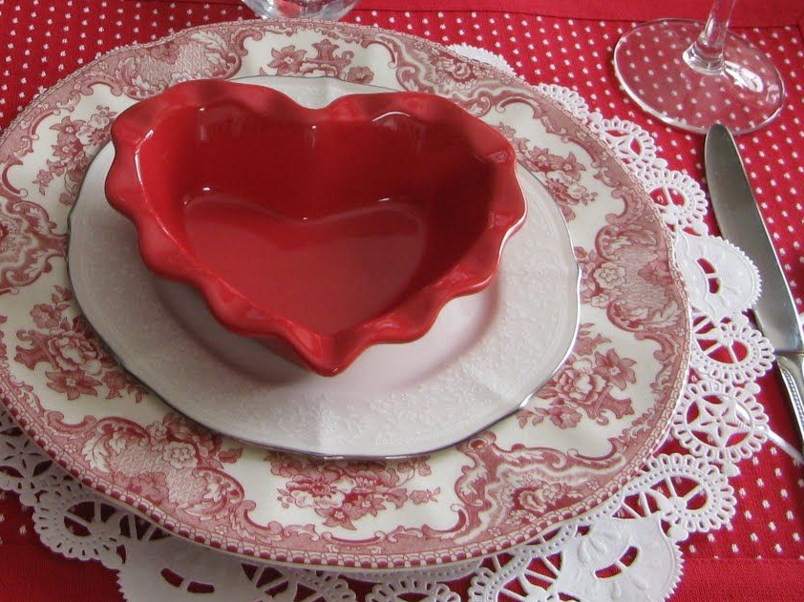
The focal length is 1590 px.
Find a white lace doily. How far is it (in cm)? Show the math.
Position in the image: (450, 595)
Endpoints: (40, 534), (767, 437)
Apparent size = sqrt((767 - 40)^2 + (534 - 437)^2) = 733 px
Real size: about 24.5 cm
Distance = focal length * real size / apparent size = 1590 * 24.5 / 733 = 53.1 cm
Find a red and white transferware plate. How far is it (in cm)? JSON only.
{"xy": [287, 486], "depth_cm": 51.4}
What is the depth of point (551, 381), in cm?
54.5
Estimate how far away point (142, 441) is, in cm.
52.3
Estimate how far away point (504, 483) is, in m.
0.52
